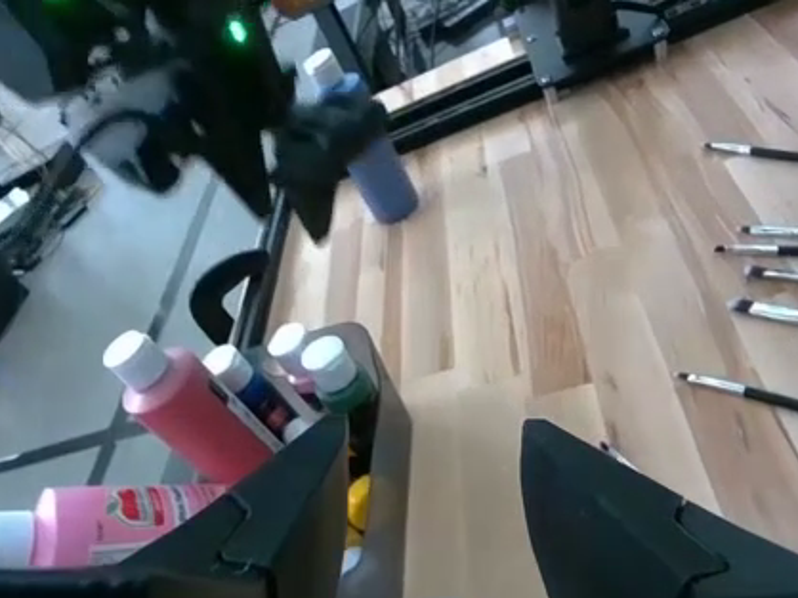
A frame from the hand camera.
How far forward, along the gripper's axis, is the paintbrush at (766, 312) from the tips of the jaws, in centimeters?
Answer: 25.6cm
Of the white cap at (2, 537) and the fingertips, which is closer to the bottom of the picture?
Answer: The white cap at (2, 537)
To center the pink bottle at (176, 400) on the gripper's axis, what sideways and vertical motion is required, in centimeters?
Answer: Left by 12.5cm, down by 8.8cm
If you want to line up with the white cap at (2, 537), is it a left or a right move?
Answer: Left
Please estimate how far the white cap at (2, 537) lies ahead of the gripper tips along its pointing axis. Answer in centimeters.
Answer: 14.3cm
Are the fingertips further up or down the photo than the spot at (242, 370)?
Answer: Down
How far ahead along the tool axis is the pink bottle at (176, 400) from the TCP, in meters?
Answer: 0.215m
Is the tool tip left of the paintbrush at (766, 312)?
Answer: Yes
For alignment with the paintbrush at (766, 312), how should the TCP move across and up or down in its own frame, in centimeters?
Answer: Right by 21.8cm, down by 4.9cm
